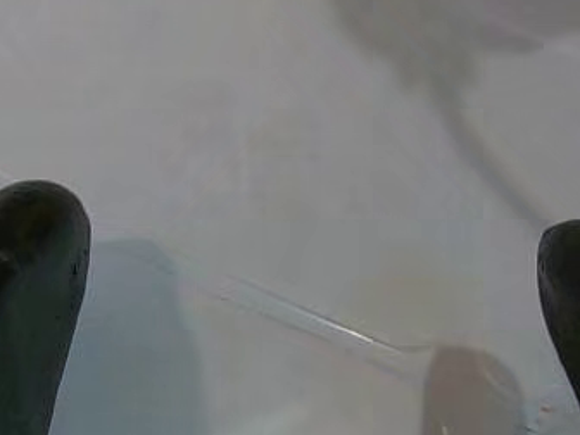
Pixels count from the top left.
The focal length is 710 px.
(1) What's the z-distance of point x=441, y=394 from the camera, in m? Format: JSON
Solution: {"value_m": 0.112}
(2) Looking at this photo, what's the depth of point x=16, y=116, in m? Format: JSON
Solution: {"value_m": 0.124}
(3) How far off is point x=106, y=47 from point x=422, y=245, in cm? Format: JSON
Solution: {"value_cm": 7.4}
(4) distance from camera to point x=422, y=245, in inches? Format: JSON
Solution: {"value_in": 5.0}
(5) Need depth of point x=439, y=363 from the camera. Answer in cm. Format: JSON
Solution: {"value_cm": 11.4}
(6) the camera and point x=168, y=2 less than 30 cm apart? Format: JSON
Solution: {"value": true}
